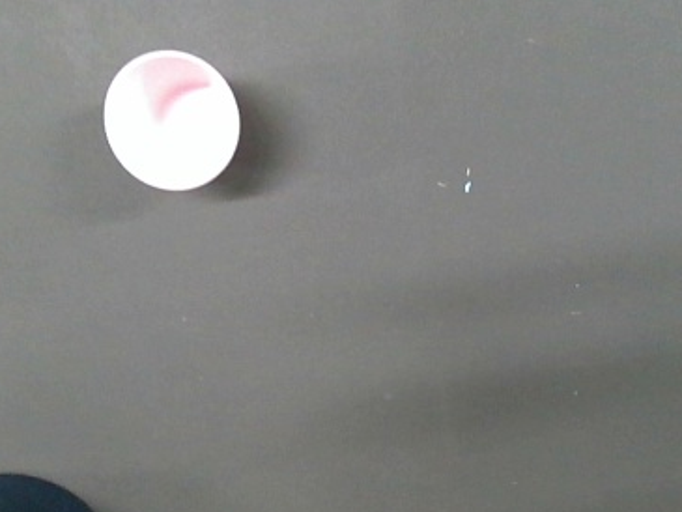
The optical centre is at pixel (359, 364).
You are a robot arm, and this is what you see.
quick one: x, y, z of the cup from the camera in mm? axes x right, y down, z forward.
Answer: (-126, -165, 488)
